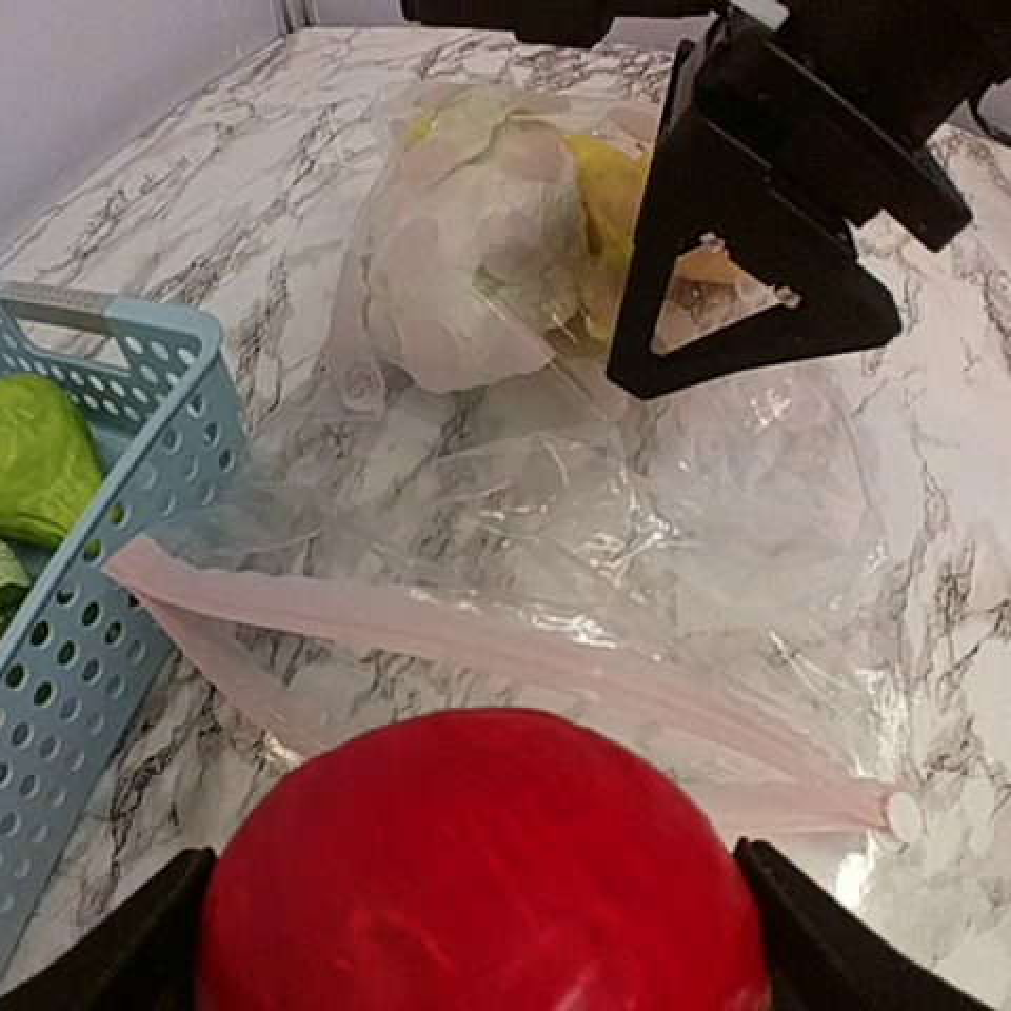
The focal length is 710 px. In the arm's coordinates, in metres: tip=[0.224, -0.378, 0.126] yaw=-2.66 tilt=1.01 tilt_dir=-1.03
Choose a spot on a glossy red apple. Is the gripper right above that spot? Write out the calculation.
Glossy red apple: at (487, 864)
Spot straight below the gripper: (475, 890)
Offset right in the image ~ 0.006 m
Offset up in the image ~ 0.000 m
Image right, in the arm's axes = (cos(yaw), sin(yaw)) = (cos(-2.66), sin(-2.66)) = (-0.886, -0.463)
Image up, in the arm's axes = (-sin(yaw), cos(yaw)) = (0.463, -0.886)
Move = offset right * image right + offset up * image up = 0.006 * (-0.886, -0.463) + 0.000 * (0.463, -0.886) = (-0.005, -0.003) m
Target = tip + move = (0.224, -0.378) + (-0.005, -0.003) = (0.219, -0.381) m
Distance to move = sqrt((-0.005)**2 + (-0.003)**2) = 0.006 m
Lined up (within 0.02 m)? 0.006 < 0.02, so yes
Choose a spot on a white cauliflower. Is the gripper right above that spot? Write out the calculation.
White cauliflower: at (466, 253)
Spot straight below the gripper: (475, 890)
Offset right in the image ~ -0.004 m
Offset up in the image ~ 0.203 m
Image right, in the arm's axes = (cos(yaw), sin(yaw)) = (cos(-2.66), sin(-2.66)) = (-0.886, -0.463)
Image up, in the arm's axes = (-sin(yaw), cos(yaw)) = (0.463, -0.886)
Move = offset right * image right + offset up * image up = -0.004 * (-0.886, -0.463) + 0.203 * (0.463, -0.886) = (0.098, -0.178) m
Target = tip + move = (0.224, -0.378) + (0.098, -0.178) = (0.322, -0.556) m
Distance to move = sqrt(0.098**2 + (-0.178)**2) = 0.203 m
Lined up (within 0.02 m)? 0.203 >= 0.02, so no
